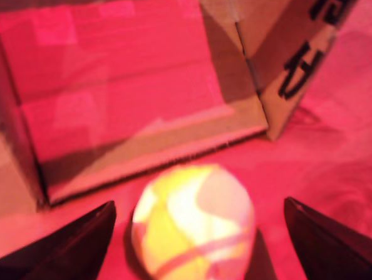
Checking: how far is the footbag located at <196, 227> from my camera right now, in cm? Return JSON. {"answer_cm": 10.1}
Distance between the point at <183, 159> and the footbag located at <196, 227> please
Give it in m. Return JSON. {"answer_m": 0.070}
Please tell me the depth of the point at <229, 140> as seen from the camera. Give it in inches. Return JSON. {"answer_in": 6.9}
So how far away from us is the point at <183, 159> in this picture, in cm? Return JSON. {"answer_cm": 16.9}
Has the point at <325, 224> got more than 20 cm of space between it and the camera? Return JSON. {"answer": false}
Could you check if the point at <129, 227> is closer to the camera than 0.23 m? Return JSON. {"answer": true}
